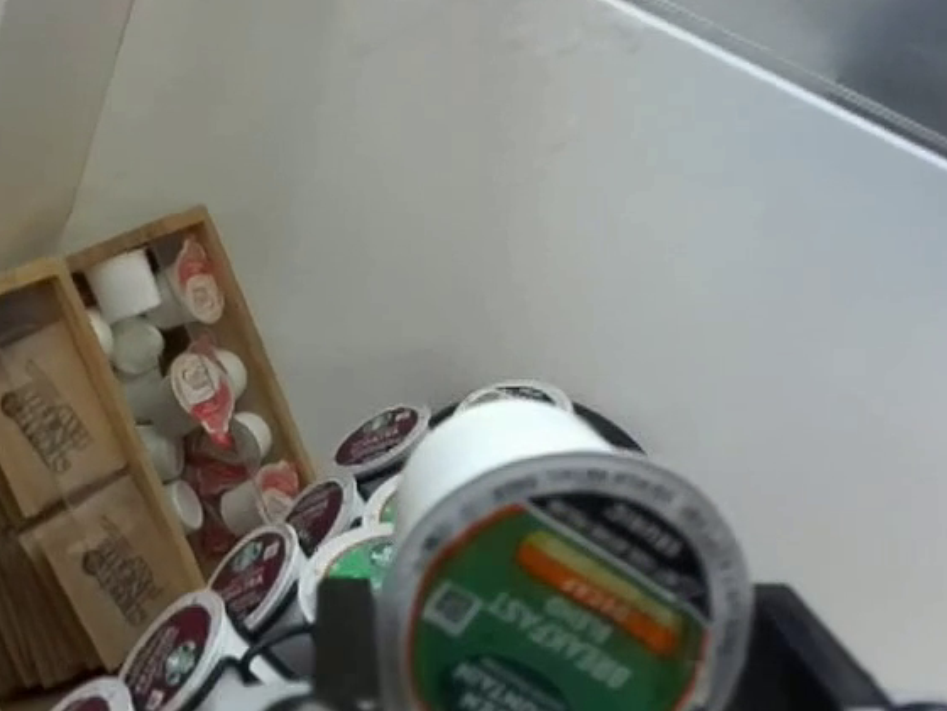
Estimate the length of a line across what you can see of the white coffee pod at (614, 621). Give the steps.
Real span ≈ 4.8 cm
Endpoints: (387, 566), (745, 654)
Span in pixels = √((745 − 387)² + (654 − 566)²) = 369 px
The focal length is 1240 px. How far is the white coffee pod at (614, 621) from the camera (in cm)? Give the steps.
Depth = focal length × real span / span in pixels = 1240 × 4.8 / 369 = 16.1 cm
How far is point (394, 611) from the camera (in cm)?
15.9
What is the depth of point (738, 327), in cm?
53.0
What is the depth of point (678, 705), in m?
0.163
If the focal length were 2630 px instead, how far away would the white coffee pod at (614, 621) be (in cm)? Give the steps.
Depth = focal length × real span / span in pixels = 2630 × 4.8 / 369 = 34.2 cm
